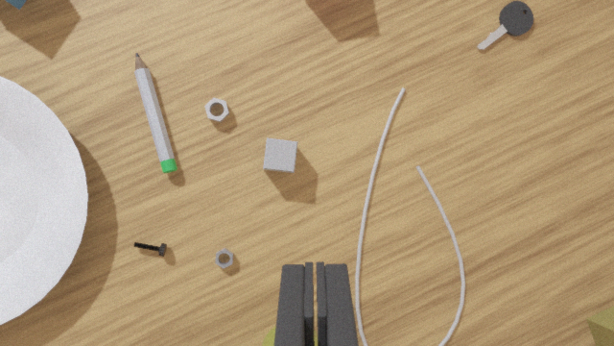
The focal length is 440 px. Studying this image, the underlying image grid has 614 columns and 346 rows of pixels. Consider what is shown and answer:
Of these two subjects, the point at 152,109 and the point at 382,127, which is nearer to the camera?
the point at 152,109

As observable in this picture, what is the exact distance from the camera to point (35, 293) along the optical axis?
30.9cm

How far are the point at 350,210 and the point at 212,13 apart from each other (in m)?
0.188

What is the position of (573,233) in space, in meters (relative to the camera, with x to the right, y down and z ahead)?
(0.226, 0.051, 0.374)

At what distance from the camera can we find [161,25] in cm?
33.9

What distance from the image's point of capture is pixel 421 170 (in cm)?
35.7

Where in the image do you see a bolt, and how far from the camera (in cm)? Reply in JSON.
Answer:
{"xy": [153, 247], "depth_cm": 33.1}

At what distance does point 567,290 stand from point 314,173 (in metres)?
0.237

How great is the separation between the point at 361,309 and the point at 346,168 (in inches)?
4.47

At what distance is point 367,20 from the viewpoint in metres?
0.356

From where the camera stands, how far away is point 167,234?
0.338 metres

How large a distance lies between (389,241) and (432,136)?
0.092m

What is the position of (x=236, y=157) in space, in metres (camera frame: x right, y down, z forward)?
(-0.055, -0.012, 0.344)

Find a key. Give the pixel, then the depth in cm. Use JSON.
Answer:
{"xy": [510, 22], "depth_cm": 36.6}

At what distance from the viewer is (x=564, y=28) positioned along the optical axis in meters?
0.375

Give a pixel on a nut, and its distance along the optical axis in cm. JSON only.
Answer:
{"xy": [211, 105], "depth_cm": 33.6}

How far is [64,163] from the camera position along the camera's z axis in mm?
315

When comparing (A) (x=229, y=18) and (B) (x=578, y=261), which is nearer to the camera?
(A) (x=229, y=18)

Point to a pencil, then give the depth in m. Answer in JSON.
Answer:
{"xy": [154, 116], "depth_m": 0.328}

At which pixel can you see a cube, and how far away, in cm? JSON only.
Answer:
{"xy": [280, 155], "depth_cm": 32.5}

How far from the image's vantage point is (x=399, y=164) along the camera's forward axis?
1.175ft
